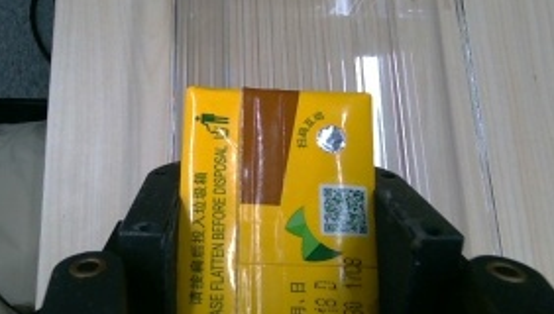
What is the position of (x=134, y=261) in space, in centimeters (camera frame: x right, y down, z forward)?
(-2.3, 1.7, 6.7)

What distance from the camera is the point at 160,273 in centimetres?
6.8

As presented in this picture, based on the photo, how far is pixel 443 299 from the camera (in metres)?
0.073

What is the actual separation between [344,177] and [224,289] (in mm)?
31

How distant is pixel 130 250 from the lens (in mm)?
66

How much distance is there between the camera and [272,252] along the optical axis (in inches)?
3.06

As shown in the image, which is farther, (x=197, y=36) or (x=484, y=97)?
(x=484, y=97)

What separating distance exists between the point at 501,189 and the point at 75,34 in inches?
12.17

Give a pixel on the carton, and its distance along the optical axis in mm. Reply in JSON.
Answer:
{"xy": [274, 252], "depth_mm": 78}

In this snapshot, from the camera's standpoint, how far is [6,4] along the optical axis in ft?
2.941

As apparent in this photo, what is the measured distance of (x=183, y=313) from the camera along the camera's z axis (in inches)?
3.00

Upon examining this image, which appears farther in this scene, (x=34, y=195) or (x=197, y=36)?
(x=34, y=195)

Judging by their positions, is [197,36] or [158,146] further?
[197,36]

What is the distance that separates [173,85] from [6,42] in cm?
81.6

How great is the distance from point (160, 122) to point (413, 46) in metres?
0.189

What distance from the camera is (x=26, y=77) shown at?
2.842 feet

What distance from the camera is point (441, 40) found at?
12.86 inches

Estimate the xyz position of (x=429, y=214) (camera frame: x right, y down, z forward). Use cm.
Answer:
(2.6, 1.0, 7.8)
